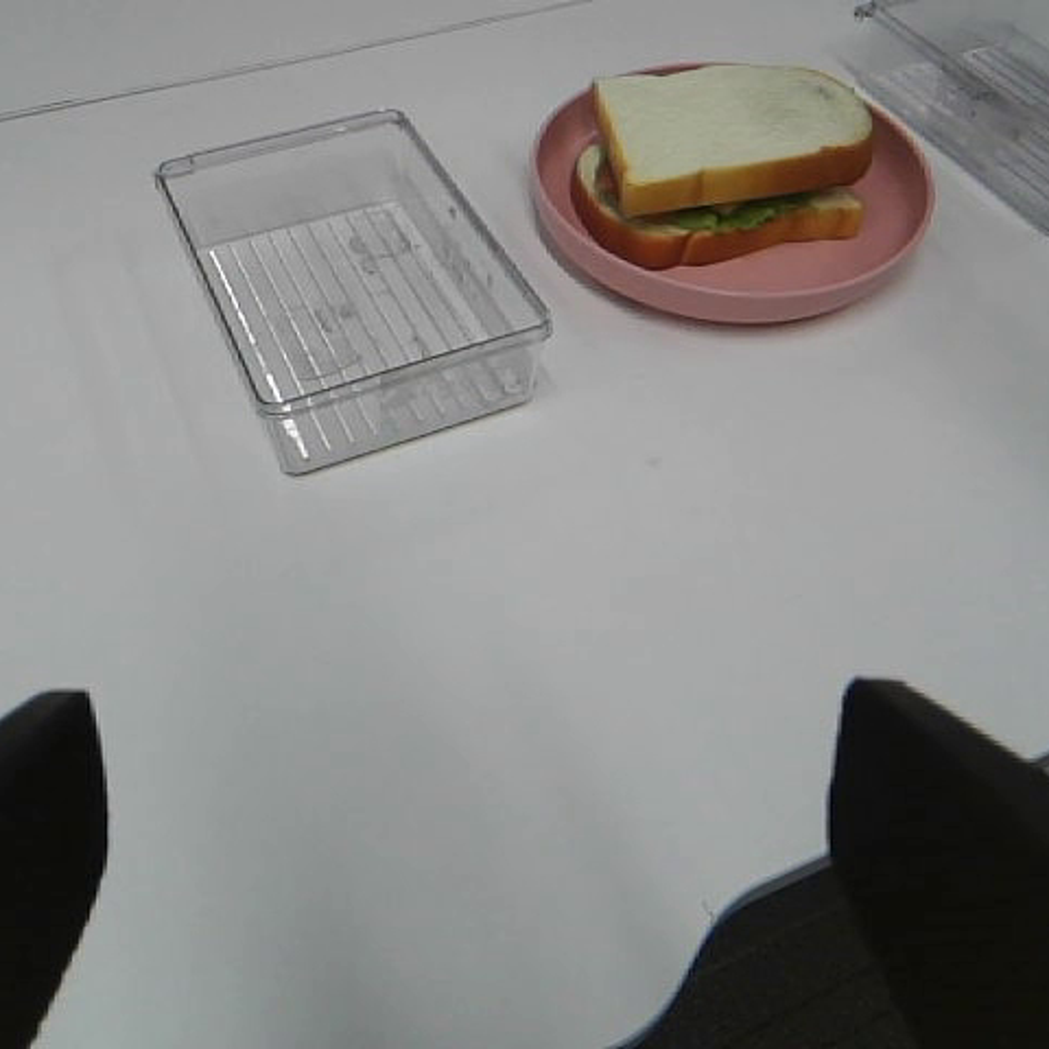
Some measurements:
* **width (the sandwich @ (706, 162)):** 15.0 centimetres
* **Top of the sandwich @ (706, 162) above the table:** 5.7 centimetres
